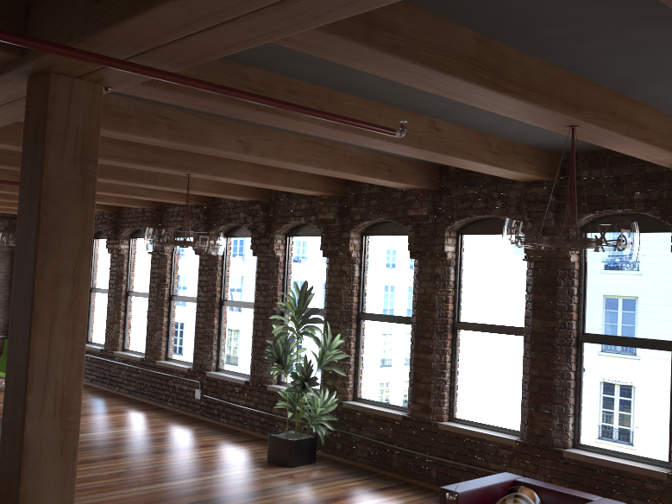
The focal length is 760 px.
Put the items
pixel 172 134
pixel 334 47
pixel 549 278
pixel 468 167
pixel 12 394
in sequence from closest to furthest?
pixel 334 47 → pixel 12 394 → pixel 172 134 → pixel 468 167 → pixel 549 278

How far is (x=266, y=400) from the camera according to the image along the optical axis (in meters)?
10.1

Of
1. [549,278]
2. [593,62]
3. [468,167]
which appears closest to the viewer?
[593,62]

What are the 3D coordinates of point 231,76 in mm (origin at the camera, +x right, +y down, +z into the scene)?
(-624, -1050, 4574)

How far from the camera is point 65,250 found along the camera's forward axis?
3908mm

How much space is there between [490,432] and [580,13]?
501 centimetres

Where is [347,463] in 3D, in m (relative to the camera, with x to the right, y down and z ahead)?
(0.13, 2.45, 8.89)

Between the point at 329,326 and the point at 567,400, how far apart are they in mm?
2889

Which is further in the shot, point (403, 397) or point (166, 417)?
point (166, 417)

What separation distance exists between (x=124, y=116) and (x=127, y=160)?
166 cm

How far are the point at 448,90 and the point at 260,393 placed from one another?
7049 mm

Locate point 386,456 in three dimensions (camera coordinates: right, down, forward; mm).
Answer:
(556, 2260, 8492)

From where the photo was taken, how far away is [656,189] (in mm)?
6341

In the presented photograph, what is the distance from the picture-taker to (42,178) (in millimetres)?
3829

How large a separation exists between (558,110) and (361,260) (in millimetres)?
5056

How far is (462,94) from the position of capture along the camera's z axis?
158 inches

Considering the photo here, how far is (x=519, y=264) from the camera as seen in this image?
7577 mm

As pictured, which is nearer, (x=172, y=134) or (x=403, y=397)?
(x=172, y=134)

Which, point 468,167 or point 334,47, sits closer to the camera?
point 334,47

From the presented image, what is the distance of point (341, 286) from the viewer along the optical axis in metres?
9.21

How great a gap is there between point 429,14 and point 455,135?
2501 mm

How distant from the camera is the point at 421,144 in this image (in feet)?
18.8

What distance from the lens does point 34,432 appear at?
3818mm
